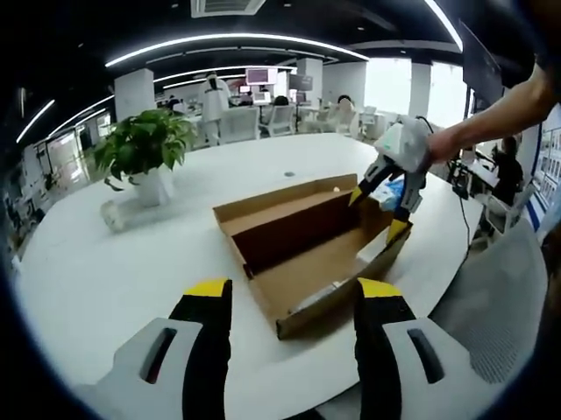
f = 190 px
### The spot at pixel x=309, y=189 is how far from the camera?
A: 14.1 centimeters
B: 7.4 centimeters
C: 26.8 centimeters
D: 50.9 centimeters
D

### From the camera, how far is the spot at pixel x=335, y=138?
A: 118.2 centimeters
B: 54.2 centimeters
A

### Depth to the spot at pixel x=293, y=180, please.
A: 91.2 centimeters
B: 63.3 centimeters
B

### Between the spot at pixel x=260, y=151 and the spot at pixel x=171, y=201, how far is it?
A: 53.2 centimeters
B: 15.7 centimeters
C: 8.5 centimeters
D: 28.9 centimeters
A

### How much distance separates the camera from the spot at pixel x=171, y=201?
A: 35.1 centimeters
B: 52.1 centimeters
B

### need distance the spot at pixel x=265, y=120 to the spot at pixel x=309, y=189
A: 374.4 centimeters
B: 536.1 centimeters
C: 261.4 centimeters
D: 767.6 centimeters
C

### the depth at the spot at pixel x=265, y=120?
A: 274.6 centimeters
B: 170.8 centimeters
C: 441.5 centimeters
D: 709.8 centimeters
A

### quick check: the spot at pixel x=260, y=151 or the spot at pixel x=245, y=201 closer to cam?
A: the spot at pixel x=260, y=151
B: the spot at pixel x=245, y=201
B

